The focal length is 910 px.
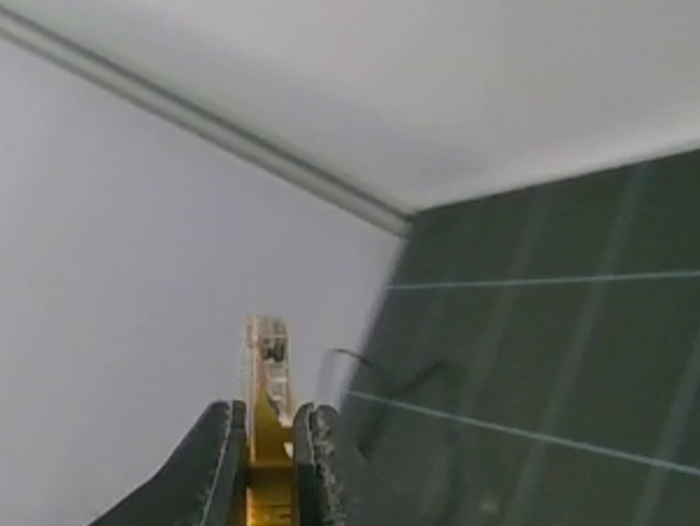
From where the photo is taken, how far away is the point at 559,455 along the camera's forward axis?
558 mm

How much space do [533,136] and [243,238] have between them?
0.330 m

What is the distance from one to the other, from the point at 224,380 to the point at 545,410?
37.0cm

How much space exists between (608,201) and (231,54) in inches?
11.97

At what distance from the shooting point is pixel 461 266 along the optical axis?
785 mm

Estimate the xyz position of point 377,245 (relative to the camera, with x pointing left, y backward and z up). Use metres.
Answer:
(-0.027, -0.928, 0.017)

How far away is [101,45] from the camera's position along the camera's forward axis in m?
0.800

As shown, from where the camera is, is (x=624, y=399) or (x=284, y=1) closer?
(x=624, y=399)

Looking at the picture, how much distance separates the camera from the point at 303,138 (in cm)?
83.2

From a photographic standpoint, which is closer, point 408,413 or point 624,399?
point 624,399

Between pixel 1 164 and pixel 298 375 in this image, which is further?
pixel 298 375

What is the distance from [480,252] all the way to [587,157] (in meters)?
0.144

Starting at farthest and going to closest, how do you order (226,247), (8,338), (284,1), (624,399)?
(226,247), (8,338), (284,1), (624,399)

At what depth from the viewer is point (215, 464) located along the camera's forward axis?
0.356ft

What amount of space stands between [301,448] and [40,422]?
746 millimetres

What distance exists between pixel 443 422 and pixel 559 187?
0.198m

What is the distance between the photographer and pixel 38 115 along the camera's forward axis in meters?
0.812

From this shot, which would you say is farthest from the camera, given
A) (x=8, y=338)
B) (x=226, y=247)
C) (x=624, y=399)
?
(x=226, y=247)

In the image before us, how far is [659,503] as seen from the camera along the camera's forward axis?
18.44 inches

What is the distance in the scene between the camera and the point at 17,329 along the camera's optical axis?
2.618 ft

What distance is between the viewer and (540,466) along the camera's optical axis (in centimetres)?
56.6

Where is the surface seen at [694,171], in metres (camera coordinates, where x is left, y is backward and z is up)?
(-0.207, -0.567, 0.055)

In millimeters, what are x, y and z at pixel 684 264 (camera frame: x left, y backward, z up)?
(-191, -535, -1)
